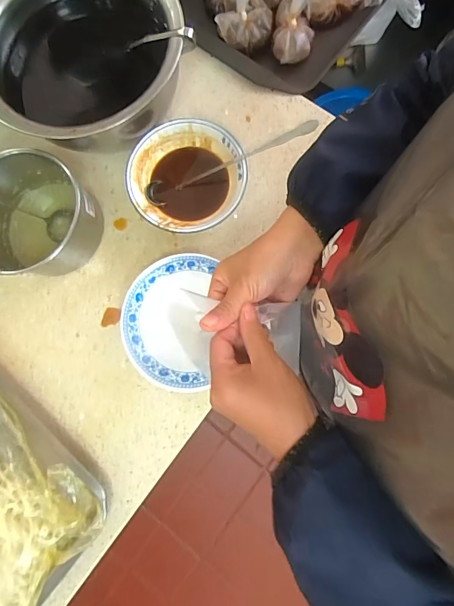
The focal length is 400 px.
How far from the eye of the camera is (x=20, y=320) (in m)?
0.581

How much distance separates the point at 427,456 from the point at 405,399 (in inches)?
1.18

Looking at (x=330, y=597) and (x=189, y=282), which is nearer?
(x=330, y=597)

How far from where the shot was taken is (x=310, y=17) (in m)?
0.551

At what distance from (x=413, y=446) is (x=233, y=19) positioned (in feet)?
1.967

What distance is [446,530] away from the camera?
218 mm

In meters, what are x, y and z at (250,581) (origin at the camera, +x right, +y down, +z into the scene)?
(0.067, 0.743, 1.261)

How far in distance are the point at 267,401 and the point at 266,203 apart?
32.7cm

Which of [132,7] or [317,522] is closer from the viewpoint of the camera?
[317,522]

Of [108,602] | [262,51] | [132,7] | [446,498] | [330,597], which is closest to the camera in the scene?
[446,498]

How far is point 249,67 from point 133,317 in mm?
411

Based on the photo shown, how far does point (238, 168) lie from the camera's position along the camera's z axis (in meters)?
0.517

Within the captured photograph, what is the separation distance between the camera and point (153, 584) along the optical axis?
125.1 centimetres

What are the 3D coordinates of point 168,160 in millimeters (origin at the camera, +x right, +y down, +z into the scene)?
(-84, -205, 544)

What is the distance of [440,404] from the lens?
228 millimetres

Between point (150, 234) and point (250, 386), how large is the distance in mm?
330

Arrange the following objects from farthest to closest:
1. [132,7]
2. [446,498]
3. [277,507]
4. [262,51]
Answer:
[262,51]
[132,7]
[277,507]
[446,498]

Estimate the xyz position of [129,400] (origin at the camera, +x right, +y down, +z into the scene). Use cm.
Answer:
(-13.0, 12.1, 56.9)

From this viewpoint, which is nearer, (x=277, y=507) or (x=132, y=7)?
(x=277, y=507)

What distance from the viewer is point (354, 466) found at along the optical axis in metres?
0.290

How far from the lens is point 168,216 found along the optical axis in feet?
1.776

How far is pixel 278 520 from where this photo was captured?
1.005 feet
